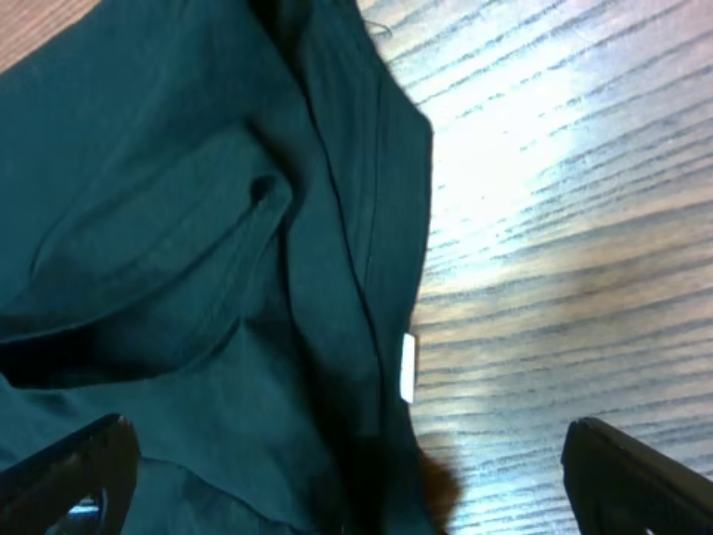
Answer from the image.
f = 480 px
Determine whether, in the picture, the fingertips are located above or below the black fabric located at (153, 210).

In the picture, the fingertips are below the black fabric located at (153, 210).

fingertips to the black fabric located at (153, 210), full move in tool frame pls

To touch the black fabric located at (153, 210), the robot must shift its gripper 85 millimeters left, 7 millimeters up and 126 millimeters forward.

